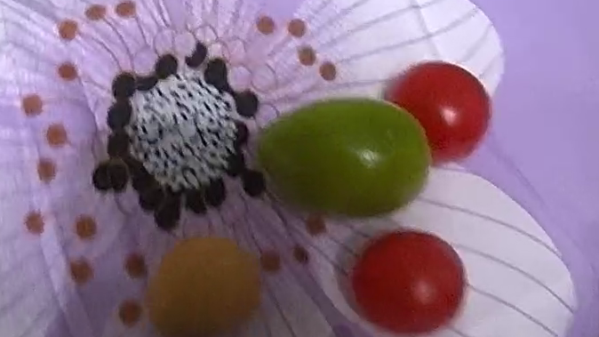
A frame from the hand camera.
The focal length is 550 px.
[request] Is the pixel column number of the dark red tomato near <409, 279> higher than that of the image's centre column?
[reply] yes
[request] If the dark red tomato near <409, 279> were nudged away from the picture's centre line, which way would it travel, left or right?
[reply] right
